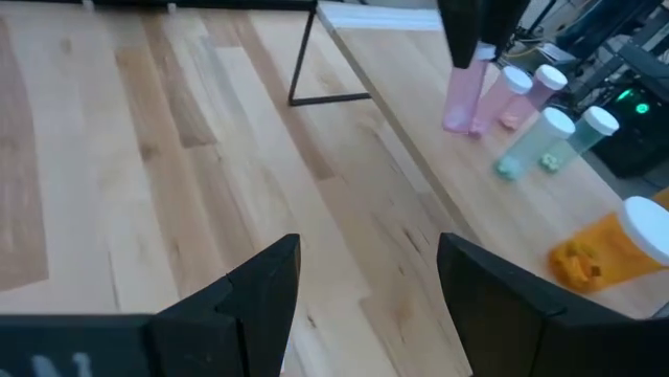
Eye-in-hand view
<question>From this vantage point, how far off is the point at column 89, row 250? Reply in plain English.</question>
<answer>The camera is 0.30m from the point at column 89, row 250.</answer>
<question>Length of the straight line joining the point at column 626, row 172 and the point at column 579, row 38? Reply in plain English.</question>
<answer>Roughly 1.16m in a straight line.</answer>
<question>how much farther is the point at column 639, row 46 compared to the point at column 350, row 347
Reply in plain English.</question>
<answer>The gap is 1.81m.</answer>
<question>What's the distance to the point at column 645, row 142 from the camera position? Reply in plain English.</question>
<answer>It's 2.02m away.</answer>
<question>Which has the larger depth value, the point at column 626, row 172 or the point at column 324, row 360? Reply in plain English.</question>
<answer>Looks like the point at column 626, row 172.</answer>
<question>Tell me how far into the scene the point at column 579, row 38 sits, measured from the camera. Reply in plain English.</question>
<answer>Roughly 2.60m.</answer>
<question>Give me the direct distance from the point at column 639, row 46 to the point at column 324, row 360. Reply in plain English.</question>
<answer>Somewhere around 2.84m.</answer>
